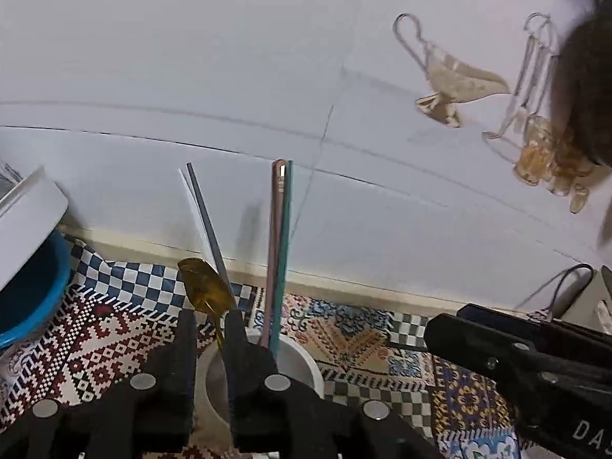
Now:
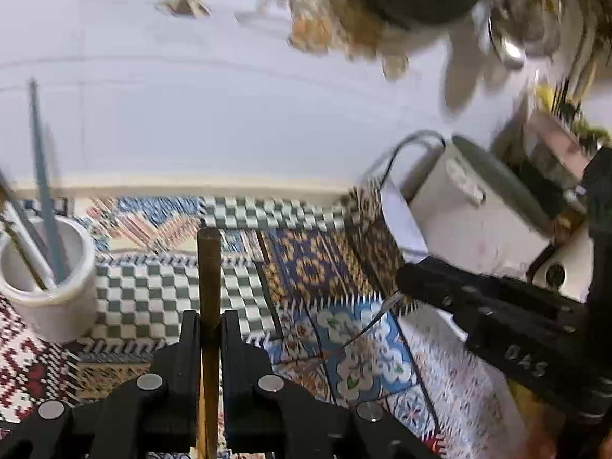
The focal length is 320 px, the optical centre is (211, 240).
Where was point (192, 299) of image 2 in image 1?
hidden
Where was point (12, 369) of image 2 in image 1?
out of view
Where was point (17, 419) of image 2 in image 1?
out of view
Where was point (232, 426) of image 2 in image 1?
on the gripper
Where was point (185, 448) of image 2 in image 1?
on the gripper
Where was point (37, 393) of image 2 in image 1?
out of view
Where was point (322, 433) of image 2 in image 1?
on the gripper
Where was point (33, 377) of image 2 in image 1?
out of view
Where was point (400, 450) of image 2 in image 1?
on the gripper
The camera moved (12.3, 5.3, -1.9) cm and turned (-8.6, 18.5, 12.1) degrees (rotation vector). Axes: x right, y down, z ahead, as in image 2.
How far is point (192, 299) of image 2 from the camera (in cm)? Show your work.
In image 1: hidden, so can't triangulate
Estimated depth ≈ 34.4 cm
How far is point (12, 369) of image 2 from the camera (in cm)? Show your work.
In image 1: out of view, so can't triangulate
Estimated depth ≈ 24.6 cm
